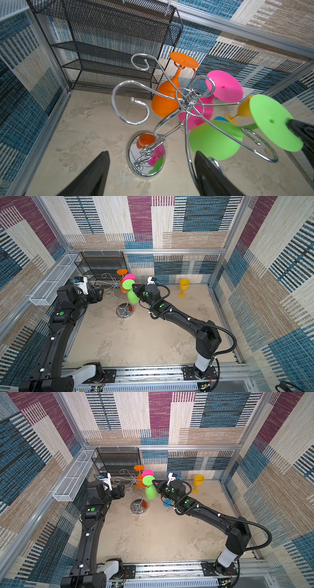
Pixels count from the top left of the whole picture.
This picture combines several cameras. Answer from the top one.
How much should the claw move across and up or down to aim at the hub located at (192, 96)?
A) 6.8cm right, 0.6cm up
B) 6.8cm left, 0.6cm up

A

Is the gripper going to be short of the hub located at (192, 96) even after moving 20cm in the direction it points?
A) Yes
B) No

B

